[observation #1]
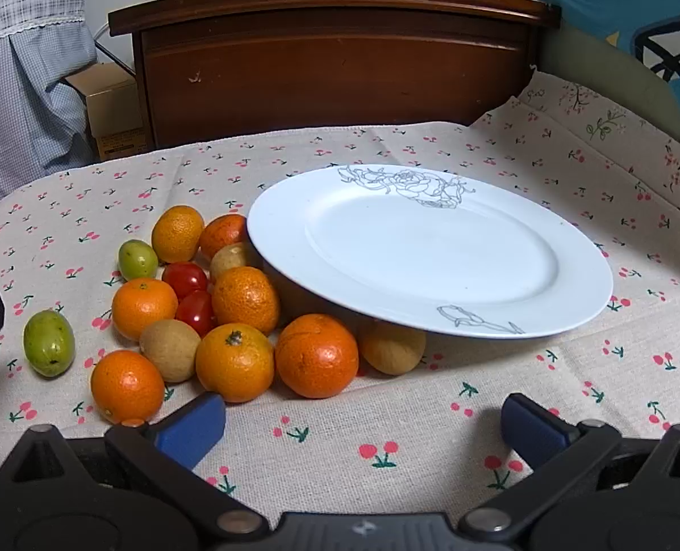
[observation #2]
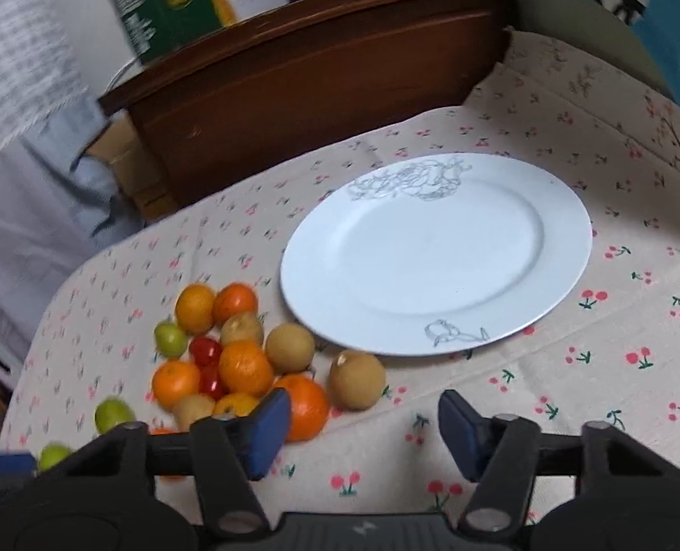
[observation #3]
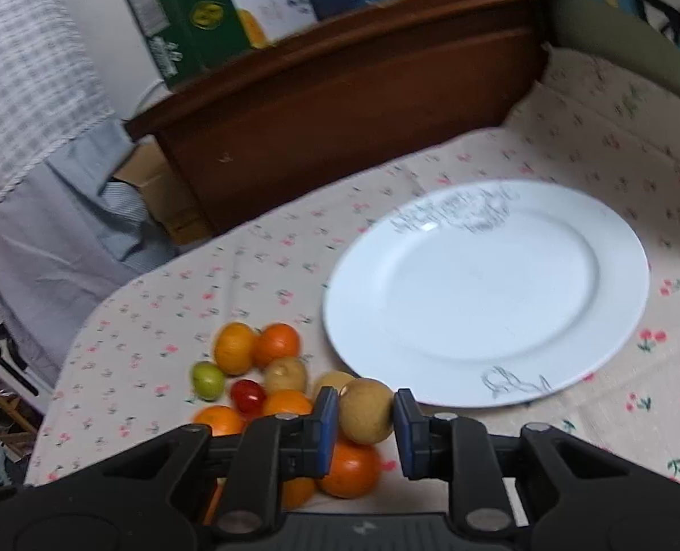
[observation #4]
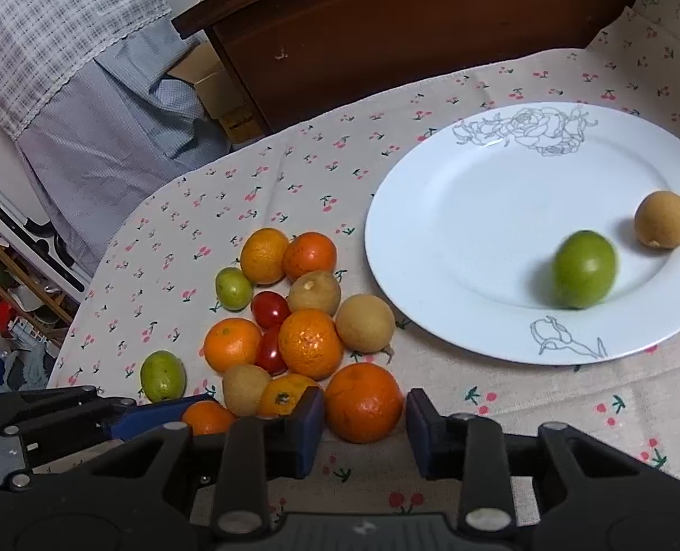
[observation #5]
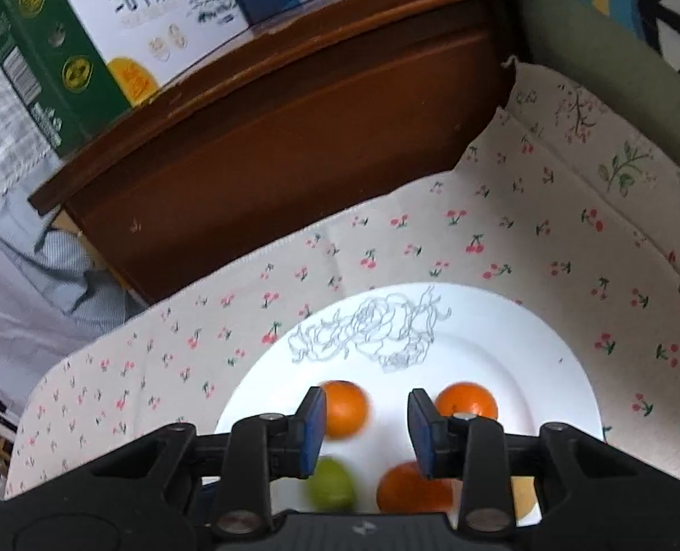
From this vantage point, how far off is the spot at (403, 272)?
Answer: 28.7 centimetres.
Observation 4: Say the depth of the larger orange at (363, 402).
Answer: 15.9 centimetres.
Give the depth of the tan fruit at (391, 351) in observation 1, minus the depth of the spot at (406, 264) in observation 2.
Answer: -10.9 centimetres.
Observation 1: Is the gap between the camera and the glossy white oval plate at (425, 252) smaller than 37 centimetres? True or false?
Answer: True.
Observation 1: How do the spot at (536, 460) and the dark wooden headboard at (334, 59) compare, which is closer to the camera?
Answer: The spot at (536, 460).
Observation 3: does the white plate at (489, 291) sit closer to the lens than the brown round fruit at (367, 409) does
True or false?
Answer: False.
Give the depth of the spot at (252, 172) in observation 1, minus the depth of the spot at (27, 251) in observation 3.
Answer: -21.8 centimetres.
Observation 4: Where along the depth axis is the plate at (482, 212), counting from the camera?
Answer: 22.8 centimetres.
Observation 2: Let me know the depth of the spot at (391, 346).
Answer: 21.0 centimetres.
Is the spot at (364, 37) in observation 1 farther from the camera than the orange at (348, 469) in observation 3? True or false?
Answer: True.
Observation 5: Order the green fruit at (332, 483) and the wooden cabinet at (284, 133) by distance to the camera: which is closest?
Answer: The green fruit.
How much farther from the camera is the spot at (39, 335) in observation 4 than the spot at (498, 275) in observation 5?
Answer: 73.3 centimetres.
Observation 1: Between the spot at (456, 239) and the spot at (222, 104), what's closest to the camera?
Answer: The spot at (456, 239).
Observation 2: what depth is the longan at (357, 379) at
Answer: 19.3 centimetres.
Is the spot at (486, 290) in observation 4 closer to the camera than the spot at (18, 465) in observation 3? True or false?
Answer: True.
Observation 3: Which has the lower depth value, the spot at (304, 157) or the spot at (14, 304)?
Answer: The spot at (304, 157).
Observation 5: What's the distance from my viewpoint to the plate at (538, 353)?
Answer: 18.9 centimetres.
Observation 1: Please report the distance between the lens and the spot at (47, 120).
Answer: 49.5 centimetres.
